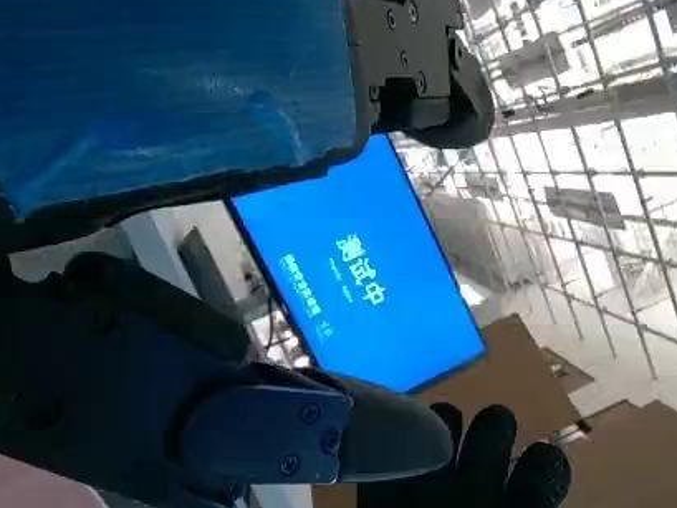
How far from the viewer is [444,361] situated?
4.579ft

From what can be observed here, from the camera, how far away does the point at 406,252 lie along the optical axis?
1.363 meters

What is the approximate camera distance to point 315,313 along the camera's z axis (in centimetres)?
133.8

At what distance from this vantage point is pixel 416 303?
1.374 m

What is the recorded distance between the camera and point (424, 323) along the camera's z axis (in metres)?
1.380

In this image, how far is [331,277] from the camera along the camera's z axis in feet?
4.392

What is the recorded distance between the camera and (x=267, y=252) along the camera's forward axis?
1315 millimetres

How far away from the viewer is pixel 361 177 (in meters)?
1.337
